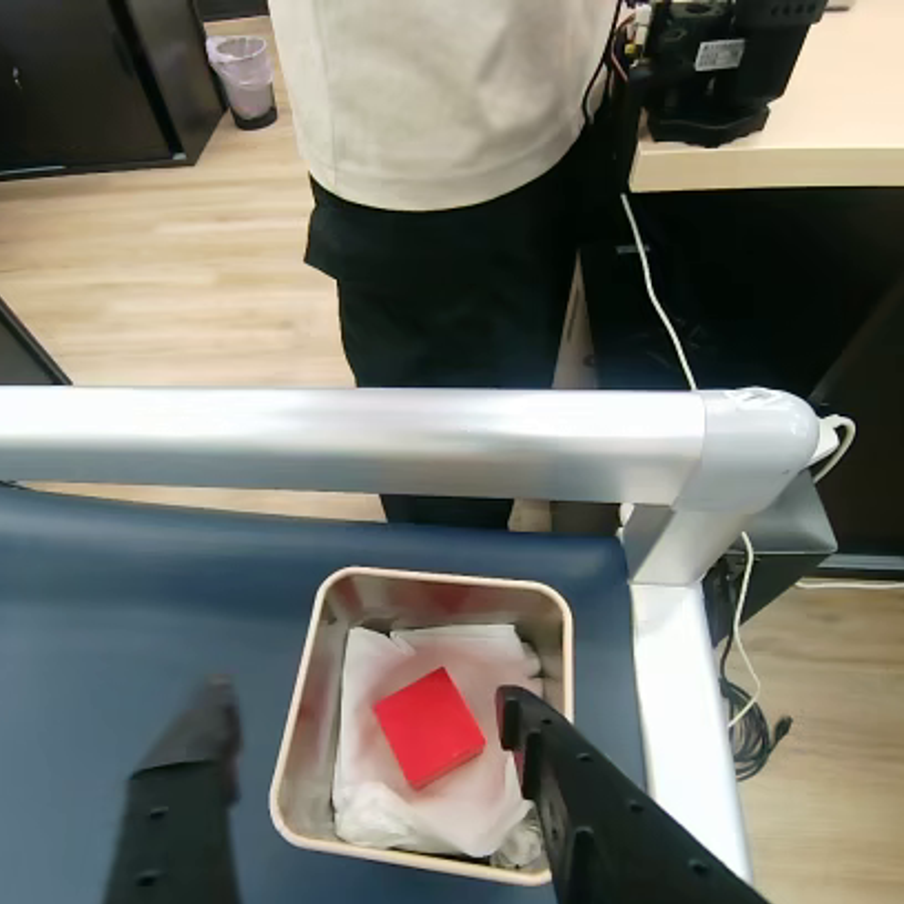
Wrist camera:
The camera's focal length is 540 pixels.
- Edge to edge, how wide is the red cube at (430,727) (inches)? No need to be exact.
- About 1 in
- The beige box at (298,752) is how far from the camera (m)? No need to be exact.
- About 0.16 m
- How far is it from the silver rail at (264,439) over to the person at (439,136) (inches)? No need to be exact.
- About 15 in
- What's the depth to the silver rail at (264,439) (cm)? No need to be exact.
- About 18 cm
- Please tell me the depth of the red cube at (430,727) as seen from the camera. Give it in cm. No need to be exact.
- About 17 cm
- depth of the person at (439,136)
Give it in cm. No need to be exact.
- About 42 cm
